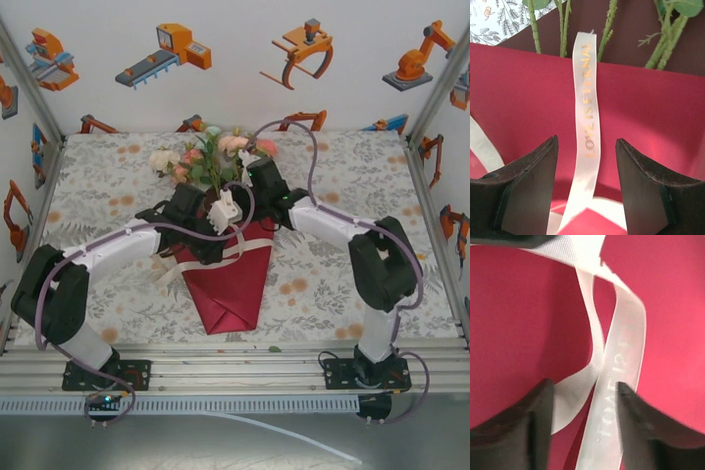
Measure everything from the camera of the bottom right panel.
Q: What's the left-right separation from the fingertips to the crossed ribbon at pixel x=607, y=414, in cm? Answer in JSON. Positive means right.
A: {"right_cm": 1.5}
